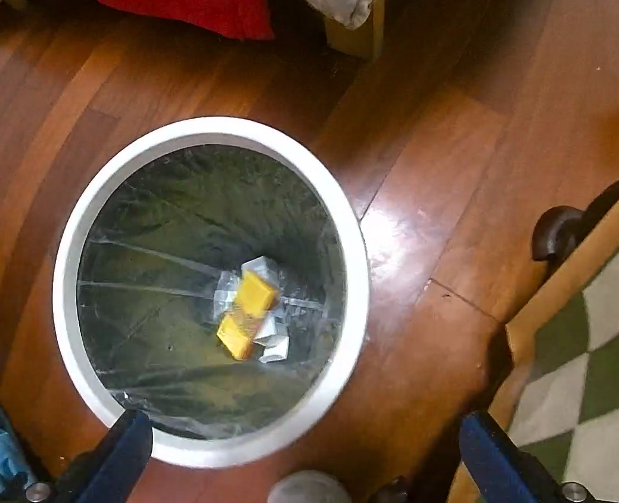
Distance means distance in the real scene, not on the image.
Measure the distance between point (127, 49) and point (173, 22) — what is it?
11.0 cm

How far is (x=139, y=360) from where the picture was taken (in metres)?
0.304

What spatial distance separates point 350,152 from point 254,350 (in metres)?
0.305

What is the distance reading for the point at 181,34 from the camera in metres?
0.614

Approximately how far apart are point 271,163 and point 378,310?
28.6cm

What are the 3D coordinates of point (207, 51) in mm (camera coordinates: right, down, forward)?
(-184, -377, 594)

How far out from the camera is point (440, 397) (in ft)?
1.454

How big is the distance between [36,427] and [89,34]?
0.894 m

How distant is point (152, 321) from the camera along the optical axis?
35.4 cm

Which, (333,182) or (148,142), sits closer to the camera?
(333,182)

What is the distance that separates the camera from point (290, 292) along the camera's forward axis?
1.507 ft

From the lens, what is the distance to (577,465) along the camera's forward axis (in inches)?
5.81

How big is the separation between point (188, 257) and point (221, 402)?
17.5 centimetres

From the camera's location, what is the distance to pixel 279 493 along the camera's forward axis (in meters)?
0.408

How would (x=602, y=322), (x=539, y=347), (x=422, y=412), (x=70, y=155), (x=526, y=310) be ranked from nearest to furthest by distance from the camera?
(x=602, y=322), (x=539, y=347), (x=526, y=310), (x=422, y=412), (x=70, y=155)

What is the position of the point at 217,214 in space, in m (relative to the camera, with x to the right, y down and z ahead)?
(-0.093, -0.038, 0.365)

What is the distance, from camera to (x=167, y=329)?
1.225 ft

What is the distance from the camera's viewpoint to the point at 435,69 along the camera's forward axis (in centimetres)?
52.8

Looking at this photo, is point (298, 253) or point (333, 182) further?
point (298, 253)

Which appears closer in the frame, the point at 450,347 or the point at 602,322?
the point at 602,322

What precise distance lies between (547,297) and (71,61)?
1009 millimetres

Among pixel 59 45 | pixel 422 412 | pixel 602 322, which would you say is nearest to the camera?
pixel 602 322

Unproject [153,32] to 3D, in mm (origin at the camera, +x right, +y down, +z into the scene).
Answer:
(-319, -476, 629)
